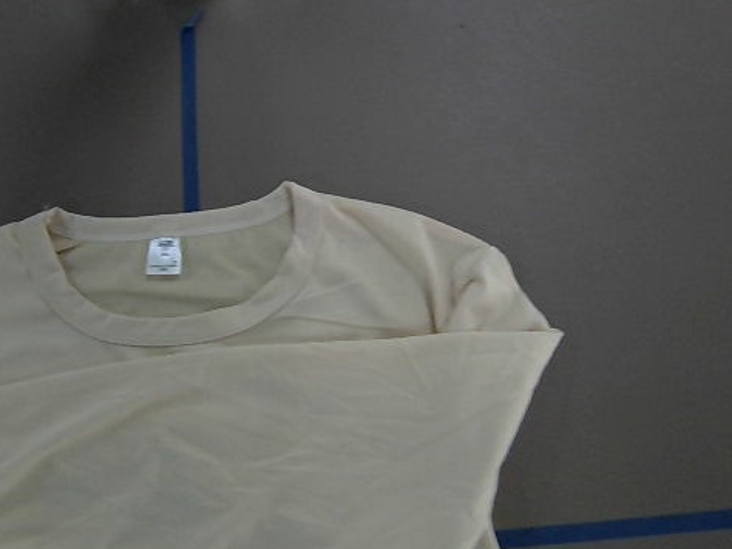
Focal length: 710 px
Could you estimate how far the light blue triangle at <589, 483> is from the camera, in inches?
no light blue triangle in this image
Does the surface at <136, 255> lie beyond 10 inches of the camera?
yes
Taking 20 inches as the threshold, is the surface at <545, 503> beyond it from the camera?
no
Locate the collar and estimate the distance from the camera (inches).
<170, 310>, 17.0 inches
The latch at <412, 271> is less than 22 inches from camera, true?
not in this picture
